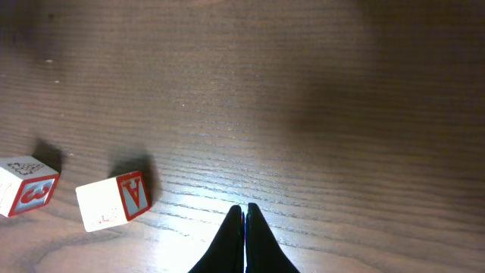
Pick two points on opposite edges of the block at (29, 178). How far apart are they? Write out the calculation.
Actual size ≈ 4.1 cm
Edges: (29, 156), (29, 210)
Apparent size = 210 - 156 = 54 px
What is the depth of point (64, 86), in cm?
19.1
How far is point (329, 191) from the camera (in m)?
0.161
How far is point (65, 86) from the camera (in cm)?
19.1
